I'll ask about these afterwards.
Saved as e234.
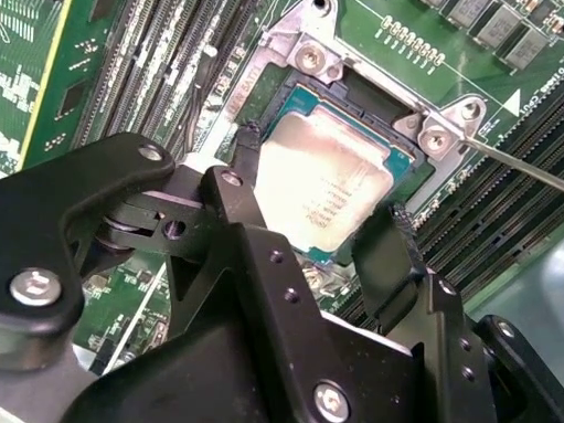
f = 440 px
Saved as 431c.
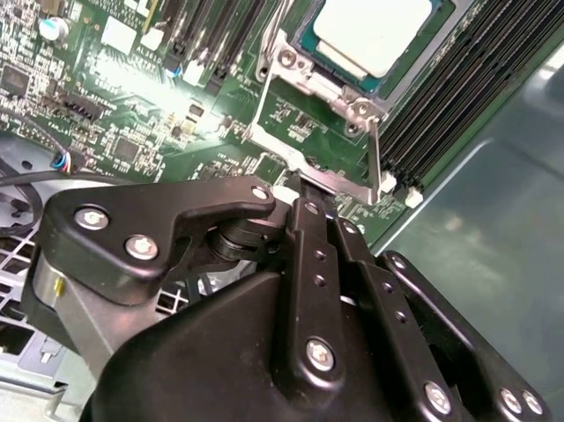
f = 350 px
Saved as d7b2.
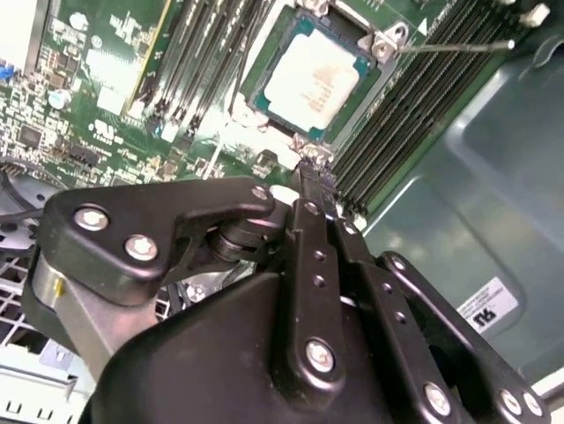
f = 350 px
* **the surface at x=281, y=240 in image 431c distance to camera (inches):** 4.6
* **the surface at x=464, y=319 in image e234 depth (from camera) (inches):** 4.0
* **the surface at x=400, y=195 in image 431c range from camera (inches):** 7.7
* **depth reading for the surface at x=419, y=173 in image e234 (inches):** 5.9
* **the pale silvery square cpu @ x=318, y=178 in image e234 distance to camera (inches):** 5.6
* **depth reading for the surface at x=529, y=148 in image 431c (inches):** 6.5
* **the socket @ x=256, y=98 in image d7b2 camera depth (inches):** 7.9
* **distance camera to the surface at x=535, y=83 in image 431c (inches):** 7.0
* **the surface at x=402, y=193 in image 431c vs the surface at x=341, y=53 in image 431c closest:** surface at x=341, y=53 in image 431c
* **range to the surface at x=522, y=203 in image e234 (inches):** 5.9
